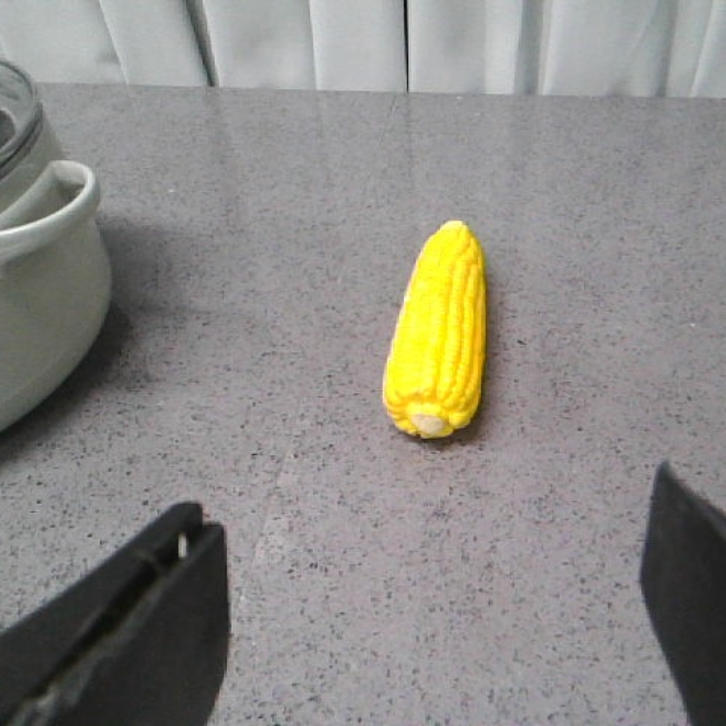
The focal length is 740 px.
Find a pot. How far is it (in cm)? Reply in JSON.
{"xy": [21, 260], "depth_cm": 35.5}
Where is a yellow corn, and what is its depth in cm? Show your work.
Pixel: (436, 362)
Edge pixels: (397, 324), (484, 334)
Size in pixels = √((484 - 397)² + (334 - 324)²) = 88 px
Real size ≈ 4.8 cm
Depth = focal length × real size / size in pixels = 740 × 4.8 / 88 = 40.4 cm
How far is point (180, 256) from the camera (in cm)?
52.8
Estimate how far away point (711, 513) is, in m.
0.101
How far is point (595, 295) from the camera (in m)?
0.485
